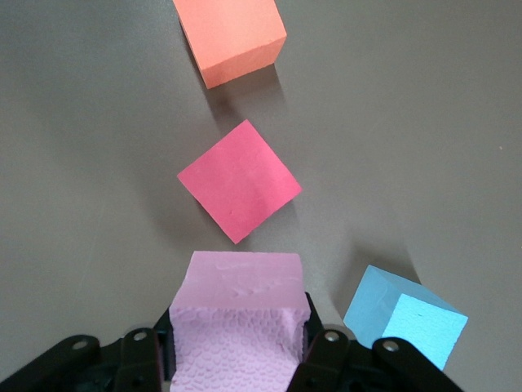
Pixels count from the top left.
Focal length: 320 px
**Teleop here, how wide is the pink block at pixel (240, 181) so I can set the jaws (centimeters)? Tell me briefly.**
It measures about 5.9 cm.

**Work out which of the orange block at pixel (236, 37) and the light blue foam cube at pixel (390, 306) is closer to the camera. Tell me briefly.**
The orange block, I think.

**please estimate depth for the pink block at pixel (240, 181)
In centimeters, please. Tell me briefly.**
The camera is 21.0 cm from the pink block at pixel (240, 181).

